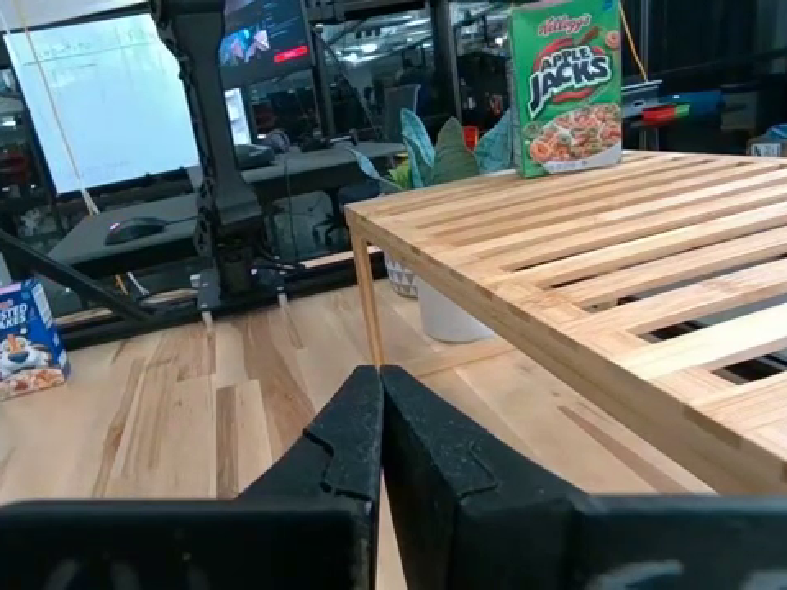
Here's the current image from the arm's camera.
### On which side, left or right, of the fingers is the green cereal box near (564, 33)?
Looks like right.

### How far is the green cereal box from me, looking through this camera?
That's 15.1 inches.

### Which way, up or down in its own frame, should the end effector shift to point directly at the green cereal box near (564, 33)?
The gripper should go up.

